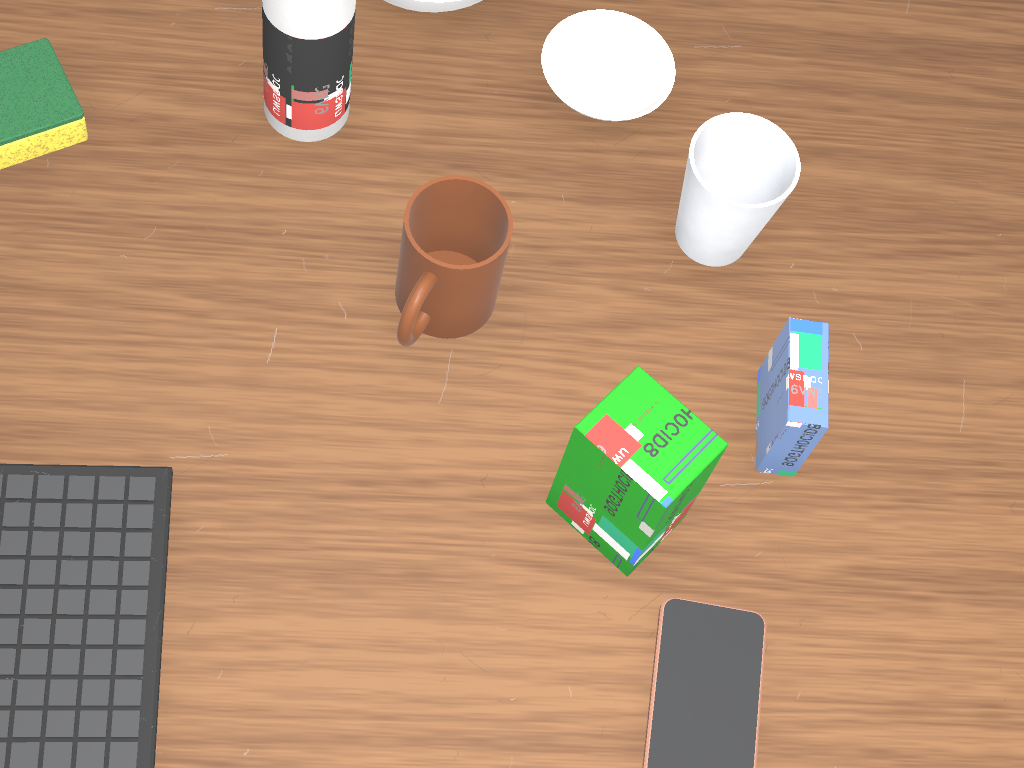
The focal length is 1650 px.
is the camera less than 2 m away from the box seen at 792,397
1: Yes
2: No
1: Yes
is the camera less than 0.67 m away from the cup seen at 737,174
1: Yes
2: No
2: No
is the camera less than 2 m away from the bowl seen at 608,65
1: Yes
2: No
1: Yes
